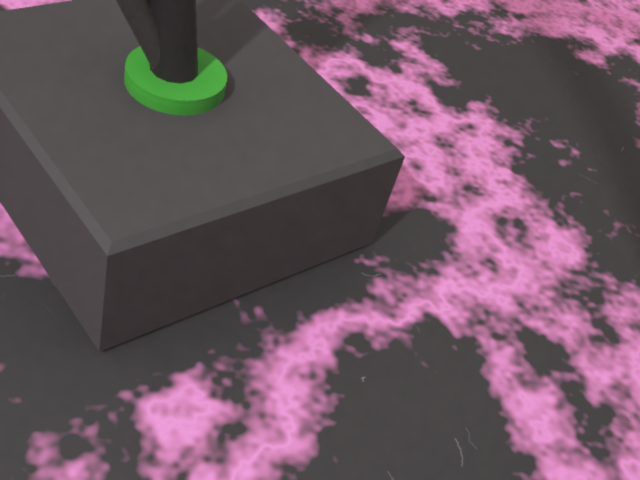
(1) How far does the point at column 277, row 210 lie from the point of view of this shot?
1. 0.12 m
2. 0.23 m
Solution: 2. 0.23 m
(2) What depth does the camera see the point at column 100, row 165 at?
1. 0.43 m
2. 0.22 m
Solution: 2. 0.22 m
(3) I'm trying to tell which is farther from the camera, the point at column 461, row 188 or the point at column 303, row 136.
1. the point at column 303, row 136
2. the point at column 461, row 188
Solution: 2. the point at column 461, row 188
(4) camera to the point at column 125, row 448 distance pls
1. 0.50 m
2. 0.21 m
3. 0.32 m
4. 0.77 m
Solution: 2. 0.21 m
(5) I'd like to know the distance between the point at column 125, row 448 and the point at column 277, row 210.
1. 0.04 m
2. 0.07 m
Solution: 2. 0.07 m
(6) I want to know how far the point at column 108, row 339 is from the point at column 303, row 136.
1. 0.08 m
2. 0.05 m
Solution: 1. 0.08 m
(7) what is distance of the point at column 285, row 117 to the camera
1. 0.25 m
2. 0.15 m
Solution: 1. 0.25 m
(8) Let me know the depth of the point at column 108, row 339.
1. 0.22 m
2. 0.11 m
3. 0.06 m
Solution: 1. 0.22 m
